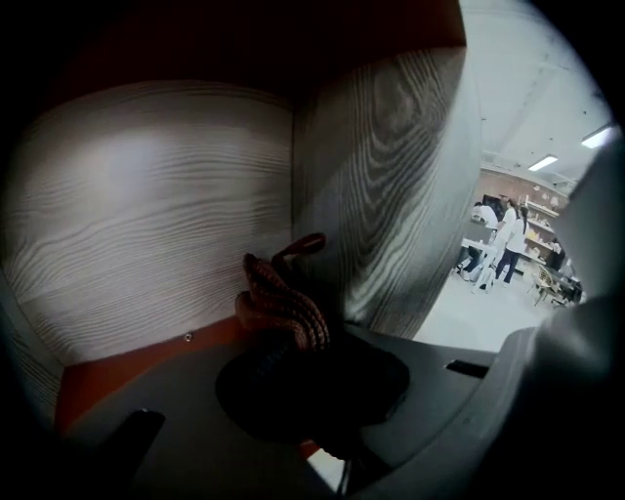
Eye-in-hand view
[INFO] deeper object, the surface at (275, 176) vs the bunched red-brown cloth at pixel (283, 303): The surface at (275, 176)
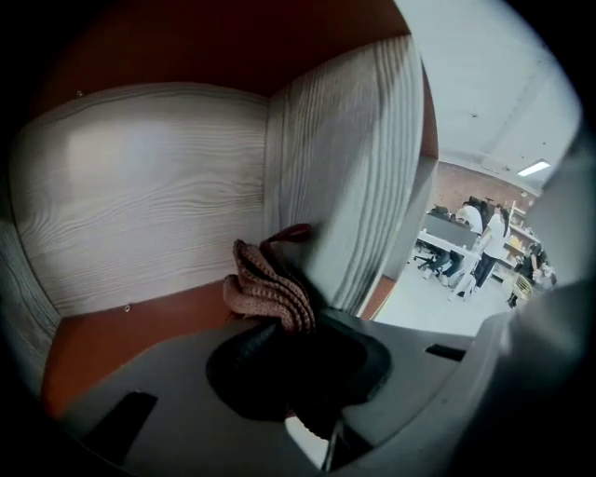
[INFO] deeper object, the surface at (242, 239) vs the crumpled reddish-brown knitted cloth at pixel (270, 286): The surface at (242, 239)
